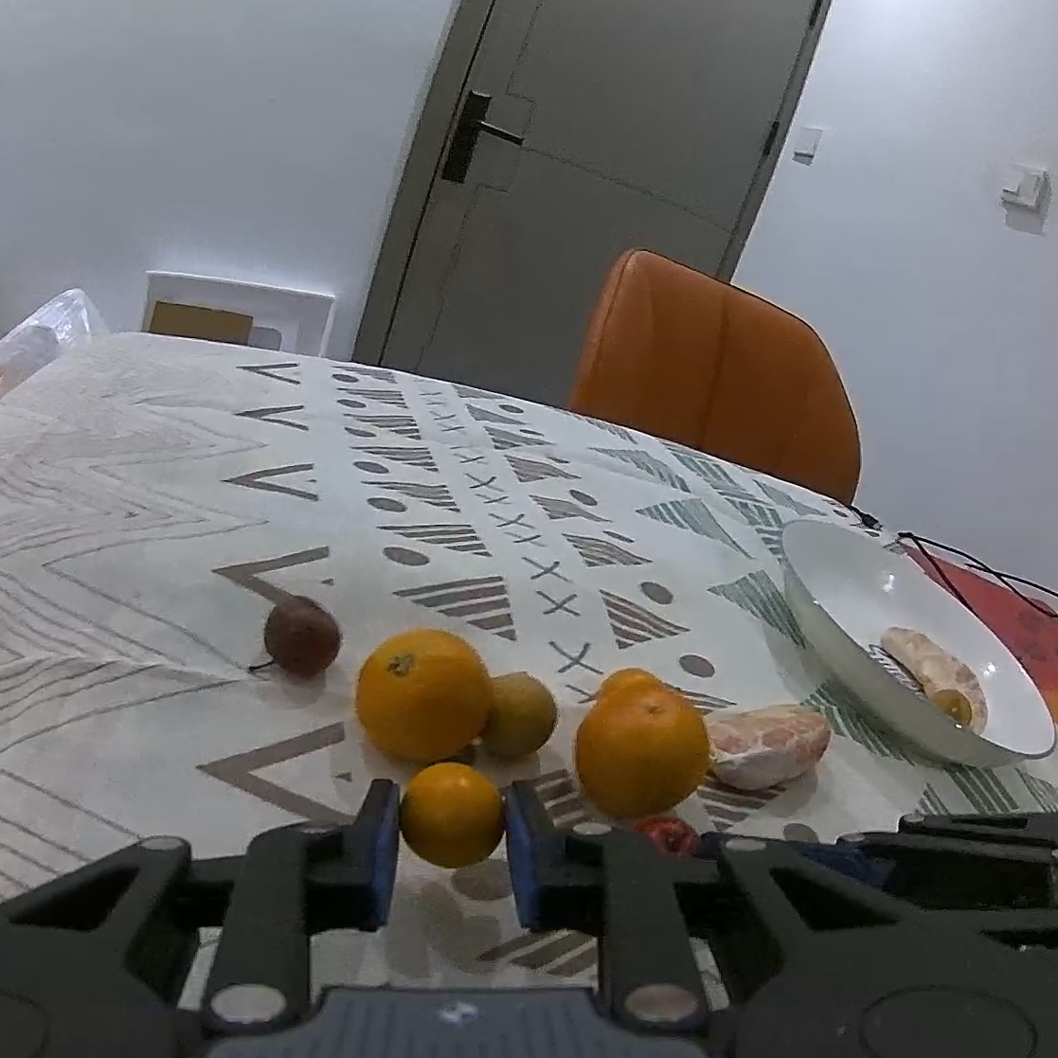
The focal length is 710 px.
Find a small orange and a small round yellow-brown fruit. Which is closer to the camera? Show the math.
Small orange: pixel (452, 807), depth ≈ 14.3 cm
Small round yellow-brown fruit: pixel (525, 713), depth ≈ 20.9 cm
Compare the depths: 14.3 < 20.9
Closer to the camera: small orange
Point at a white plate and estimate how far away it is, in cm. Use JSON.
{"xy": [851, 589], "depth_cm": 38.9}
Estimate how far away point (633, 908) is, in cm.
8.0
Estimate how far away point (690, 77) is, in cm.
125.6
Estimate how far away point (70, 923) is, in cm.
7.6
